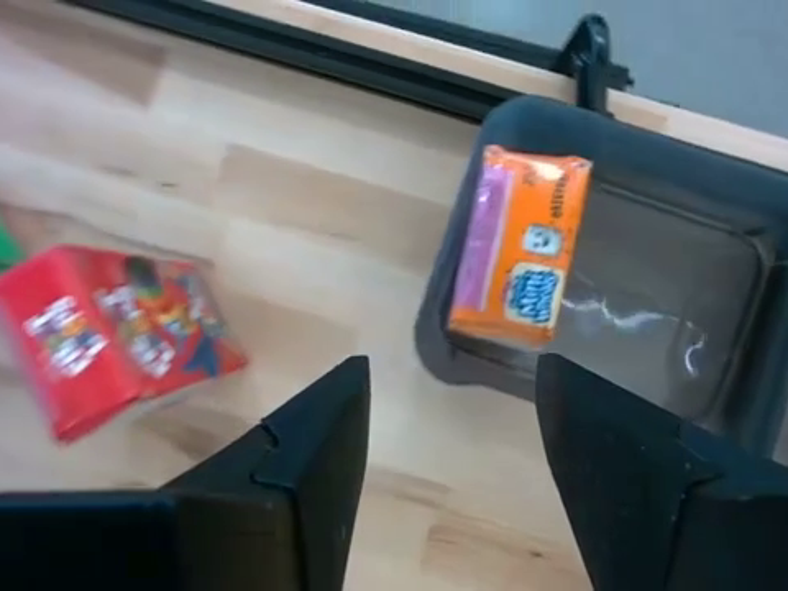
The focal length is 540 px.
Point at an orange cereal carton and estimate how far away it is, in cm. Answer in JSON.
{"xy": [532, 189], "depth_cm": 19.6}
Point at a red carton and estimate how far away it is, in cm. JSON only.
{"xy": [109, 314], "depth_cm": 21.8}
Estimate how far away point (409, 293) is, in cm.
33.0
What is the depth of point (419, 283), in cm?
33.0
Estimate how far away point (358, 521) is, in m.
0.331
